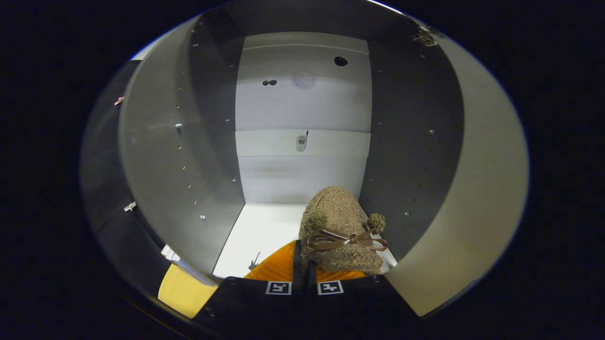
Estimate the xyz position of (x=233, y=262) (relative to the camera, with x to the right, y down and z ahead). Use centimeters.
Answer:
(-13.3, 17.9, 21.6)

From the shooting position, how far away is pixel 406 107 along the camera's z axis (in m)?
0.201

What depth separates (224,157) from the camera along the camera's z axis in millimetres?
296

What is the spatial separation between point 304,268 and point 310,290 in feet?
0.085

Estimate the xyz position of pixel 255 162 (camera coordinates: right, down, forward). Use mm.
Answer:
(-129, -41, 380)

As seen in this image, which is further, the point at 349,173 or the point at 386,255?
the point at 349,173

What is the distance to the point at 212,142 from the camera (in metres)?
0.239

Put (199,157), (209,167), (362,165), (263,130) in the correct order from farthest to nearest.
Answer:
(362,165) > (263,130) > (209,167) > (199,157)

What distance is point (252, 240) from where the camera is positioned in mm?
280

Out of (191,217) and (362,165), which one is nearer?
(191,217)

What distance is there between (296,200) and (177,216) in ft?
1.078

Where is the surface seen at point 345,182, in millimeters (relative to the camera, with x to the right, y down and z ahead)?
(108, 19, 422)

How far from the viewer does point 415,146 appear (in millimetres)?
197

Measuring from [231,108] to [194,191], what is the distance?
0.232 metres

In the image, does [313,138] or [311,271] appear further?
[313,138]

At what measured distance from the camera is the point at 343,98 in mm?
319

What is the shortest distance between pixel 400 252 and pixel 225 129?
0.446 meters

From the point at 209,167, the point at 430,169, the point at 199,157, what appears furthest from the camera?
the point at 209,167

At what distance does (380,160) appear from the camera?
319 mm

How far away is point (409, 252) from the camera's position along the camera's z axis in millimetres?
170

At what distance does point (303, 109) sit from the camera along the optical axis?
0.328m

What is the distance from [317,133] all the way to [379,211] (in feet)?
0.837

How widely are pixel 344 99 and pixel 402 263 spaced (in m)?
0.404
